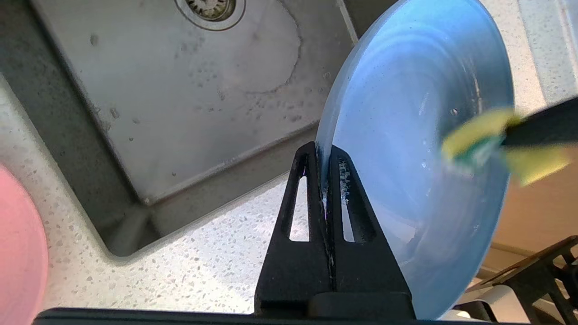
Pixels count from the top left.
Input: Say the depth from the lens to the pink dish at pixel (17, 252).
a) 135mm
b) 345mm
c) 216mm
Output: c
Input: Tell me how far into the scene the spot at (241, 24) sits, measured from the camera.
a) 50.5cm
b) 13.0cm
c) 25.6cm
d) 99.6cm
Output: a
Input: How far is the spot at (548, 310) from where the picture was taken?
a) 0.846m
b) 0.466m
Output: b
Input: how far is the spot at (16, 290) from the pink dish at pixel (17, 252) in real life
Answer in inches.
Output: 1.1in.
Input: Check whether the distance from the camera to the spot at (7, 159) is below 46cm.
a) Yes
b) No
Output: a
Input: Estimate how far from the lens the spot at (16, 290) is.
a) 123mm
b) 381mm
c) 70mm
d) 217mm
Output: d
